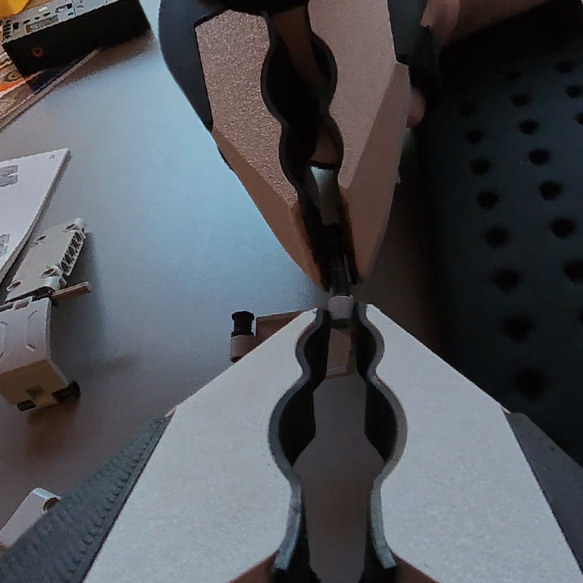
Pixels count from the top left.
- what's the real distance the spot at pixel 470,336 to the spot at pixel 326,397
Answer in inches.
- roughly 2.2 inches
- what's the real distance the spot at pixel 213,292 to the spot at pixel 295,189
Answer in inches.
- roughly 3.9 inches
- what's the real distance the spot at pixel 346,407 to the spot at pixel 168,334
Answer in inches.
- roughly 3.5 inches
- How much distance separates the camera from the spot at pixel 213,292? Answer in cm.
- Roughly 25.1 centimetres.
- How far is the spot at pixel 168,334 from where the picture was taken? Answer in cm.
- The spot at pixel 168,334 sits about 24.0 centimetres away.
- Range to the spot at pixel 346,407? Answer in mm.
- I'd say 191 millimetres.
